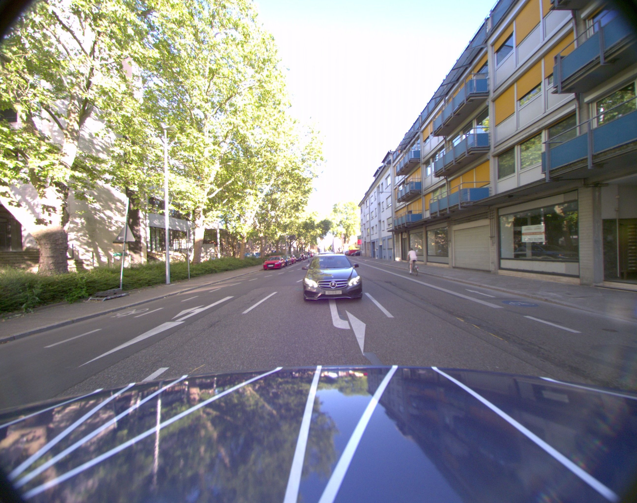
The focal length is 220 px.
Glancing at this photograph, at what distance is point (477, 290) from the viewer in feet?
29.3

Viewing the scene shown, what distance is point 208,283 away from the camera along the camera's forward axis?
1373cm

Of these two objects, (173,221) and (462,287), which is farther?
(173,221)

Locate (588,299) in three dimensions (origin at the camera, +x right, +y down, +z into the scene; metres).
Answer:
(7.68, 1.30, 6.40)

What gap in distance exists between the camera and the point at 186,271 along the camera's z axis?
48.7ft

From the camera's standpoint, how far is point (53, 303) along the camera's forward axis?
7.36 meters

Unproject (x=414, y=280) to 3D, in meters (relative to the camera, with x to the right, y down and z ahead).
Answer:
(5.16, 1.46, 12.21)

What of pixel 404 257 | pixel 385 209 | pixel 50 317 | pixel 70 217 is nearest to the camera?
pixel 50 317

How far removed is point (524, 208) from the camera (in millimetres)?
9689

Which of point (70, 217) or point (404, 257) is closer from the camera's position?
point (70, 217)

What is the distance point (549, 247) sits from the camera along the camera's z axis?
15321mm

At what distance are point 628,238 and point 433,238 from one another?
1217 centimetres

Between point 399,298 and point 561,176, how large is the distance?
6.07 m

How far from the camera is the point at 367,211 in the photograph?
45.3m

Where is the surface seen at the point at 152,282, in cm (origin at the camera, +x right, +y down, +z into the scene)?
(-860, 146, 1153)

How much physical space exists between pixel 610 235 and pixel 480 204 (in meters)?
4.47

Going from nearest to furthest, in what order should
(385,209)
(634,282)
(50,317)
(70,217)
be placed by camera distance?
1. (50,317)
2. (634,282)
3. (70,217)
4. (385,209)

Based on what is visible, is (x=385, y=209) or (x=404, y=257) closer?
(x=404, y=257)

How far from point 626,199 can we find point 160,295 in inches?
701

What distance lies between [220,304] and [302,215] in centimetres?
3585

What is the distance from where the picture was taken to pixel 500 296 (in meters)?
7.77

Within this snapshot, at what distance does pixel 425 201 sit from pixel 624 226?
12.6 metres

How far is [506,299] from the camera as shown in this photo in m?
7.37
